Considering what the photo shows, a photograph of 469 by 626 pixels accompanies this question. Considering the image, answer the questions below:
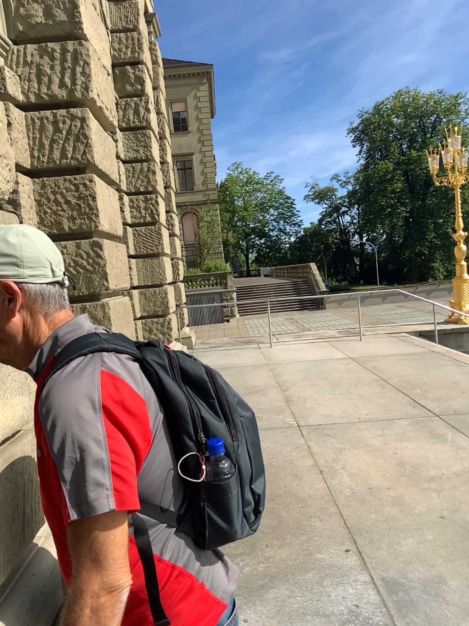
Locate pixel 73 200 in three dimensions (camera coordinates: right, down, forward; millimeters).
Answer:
(-1292, -851, 4195)

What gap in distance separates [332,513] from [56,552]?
8.84 feet

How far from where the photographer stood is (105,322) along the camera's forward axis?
165 inches

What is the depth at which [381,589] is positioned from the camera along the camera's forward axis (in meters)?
2.53

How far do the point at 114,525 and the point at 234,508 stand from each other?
230 mm

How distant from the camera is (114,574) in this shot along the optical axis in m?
0.82

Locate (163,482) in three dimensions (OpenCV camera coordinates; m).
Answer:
(-0.13, 0.32, 0.94)

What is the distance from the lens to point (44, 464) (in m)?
0.96

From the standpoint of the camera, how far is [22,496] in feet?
6.86

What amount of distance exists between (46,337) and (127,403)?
241mm

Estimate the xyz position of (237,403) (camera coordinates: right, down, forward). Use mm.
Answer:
(7, 190, 1016)

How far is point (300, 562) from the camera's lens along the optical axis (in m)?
2.81

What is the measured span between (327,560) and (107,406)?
2.40m

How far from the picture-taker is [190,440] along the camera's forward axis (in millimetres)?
959

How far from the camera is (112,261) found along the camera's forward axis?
4285 millimetres

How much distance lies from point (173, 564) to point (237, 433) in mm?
255

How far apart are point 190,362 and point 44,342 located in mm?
284

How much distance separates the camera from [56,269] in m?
0.98
